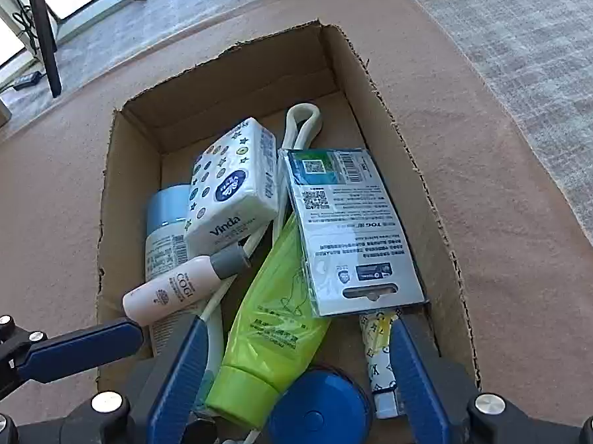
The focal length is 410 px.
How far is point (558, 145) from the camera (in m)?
0.23
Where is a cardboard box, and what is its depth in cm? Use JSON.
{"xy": [163, 128], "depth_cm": 29.9}
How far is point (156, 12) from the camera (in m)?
0.47
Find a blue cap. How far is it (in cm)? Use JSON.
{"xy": [319, 423], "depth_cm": 17.5}
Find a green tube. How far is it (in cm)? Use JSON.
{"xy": [274, 337], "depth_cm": 17.7}
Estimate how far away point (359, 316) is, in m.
0.21
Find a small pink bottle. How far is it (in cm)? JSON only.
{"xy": [189, 283], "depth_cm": 20.1}
